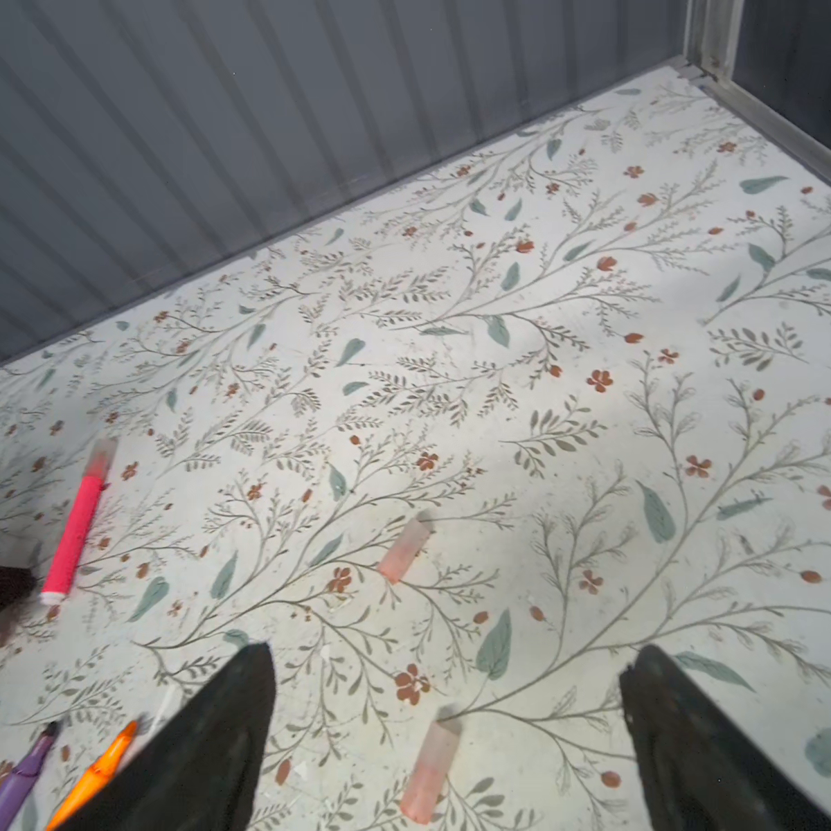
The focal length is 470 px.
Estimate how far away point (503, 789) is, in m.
0.214
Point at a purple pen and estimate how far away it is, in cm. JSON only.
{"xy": [1, 800], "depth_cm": 27.2}
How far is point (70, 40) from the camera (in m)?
0.410
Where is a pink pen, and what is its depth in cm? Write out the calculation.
Position in the image: (57, 586)
Edge pixels: (50, 605), (109, 439)
Size in pixels = √((109 - 50)² + (605 - 439)²) = 176 px
Real size ≈ 13.9 cm
Depth = focal length × real size / size in pixels = 470 × 13.9 / 176 = 37.1 cm
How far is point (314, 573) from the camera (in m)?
0.302
